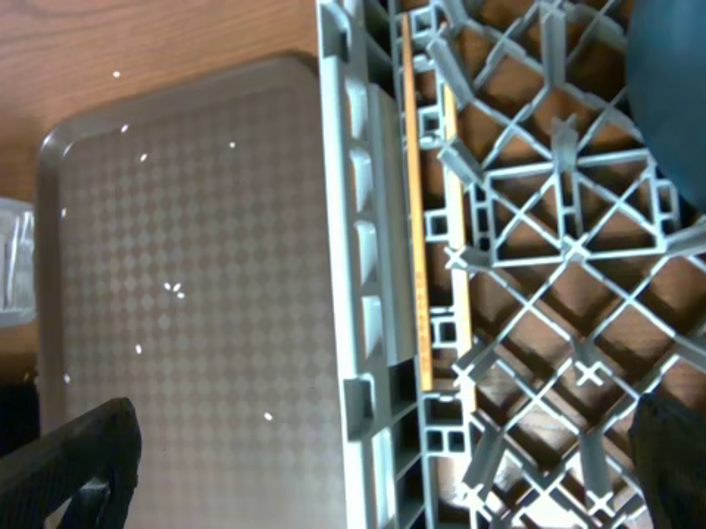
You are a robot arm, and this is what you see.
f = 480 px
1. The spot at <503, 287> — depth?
The spot at <503, 287> appears at a camera distance of 290 mm.
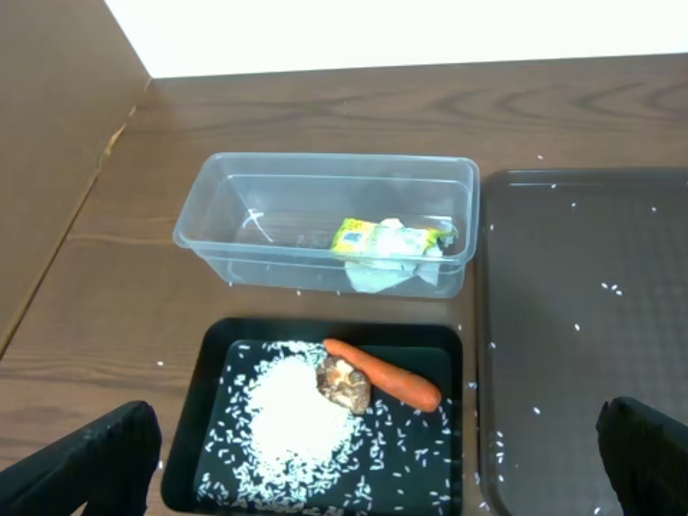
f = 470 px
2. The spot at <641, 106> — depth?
The spot at <641, 106> appears at a camera distance of 611 mm.
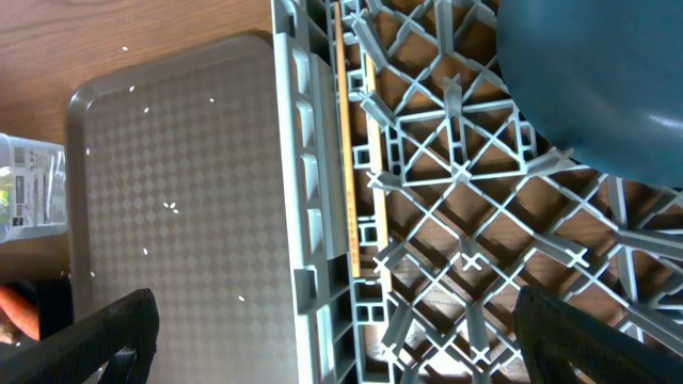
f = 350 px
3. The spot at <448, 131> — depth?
The spot at <448, 131> appears at a camera distance of 275 mm.
